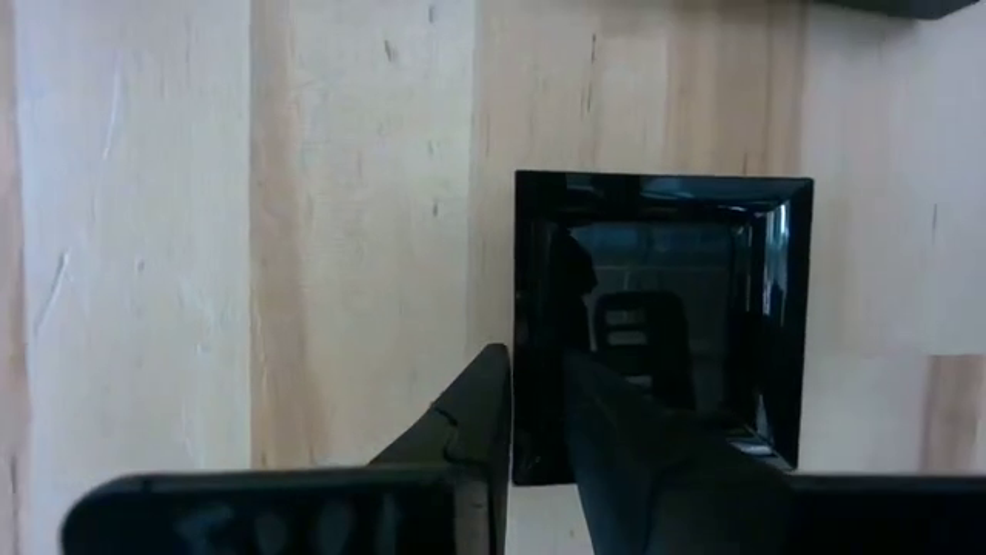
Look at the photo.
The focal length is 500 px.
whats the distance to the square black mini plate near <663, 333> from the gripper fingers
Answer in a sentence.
Right now, the square black mini plate near <663, 333> is 2.7 centimeters from the gripper tips.
